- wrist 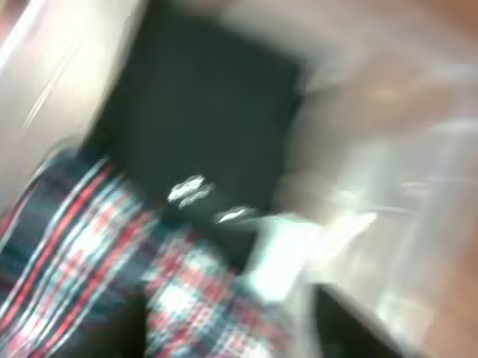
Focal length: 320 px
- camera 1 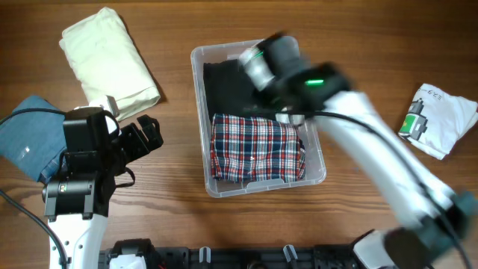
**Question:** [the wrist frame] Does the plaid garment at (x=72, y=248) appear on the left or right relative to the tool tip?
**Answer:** left

